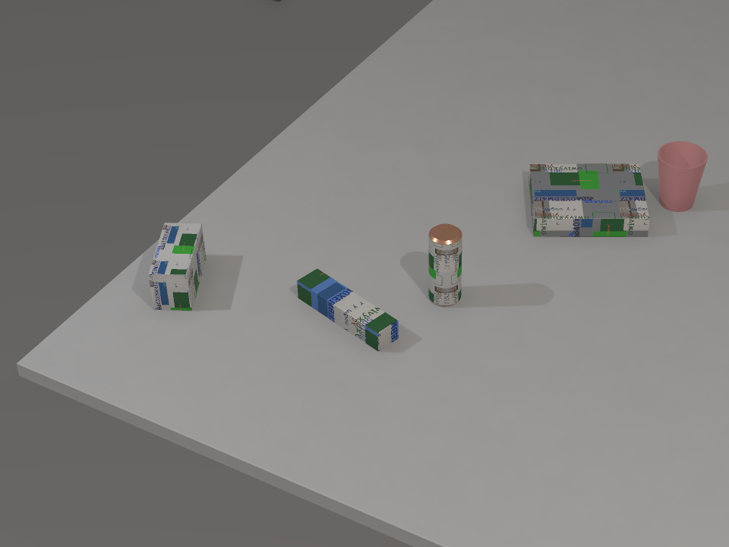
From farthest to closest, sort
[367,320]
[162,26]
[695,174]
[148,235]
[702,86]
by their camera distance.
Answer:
1. [162,26]
2. [148,235]
3. [702,86]
4. [695,174]
5. [367,320]

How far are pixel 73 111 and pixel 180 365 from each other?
210.6 centimetres

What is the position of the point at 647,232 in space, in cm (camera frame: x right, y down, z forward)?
(48.5, -7.1, 246.1)

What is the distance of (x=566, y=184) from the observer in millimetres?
2528

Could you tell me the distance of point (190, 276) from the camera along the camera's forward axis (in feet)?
7.64

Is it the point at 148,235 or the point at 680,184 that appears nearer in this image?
the point at 680,184

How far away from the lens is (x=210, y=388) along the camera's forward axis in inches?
86.55

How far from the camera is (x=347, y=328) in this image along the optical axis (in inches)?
90.18

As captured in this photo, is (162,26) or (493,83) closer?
(493,83)

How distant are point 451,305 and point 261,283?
1.055ft

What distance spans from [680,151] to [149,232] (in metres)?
1.62

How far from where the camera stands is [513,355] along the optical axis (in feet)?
7.35

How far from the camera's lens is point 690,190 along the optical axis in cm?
248.9

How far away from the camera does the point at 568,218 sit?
2450 mm

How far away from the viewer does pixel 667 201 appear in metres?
2.52

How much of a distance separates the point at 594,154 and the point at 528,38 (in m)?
0.45

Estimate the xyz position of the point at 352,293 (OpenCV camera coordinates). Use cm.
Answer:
(-1.9, 3.2, 230.8)
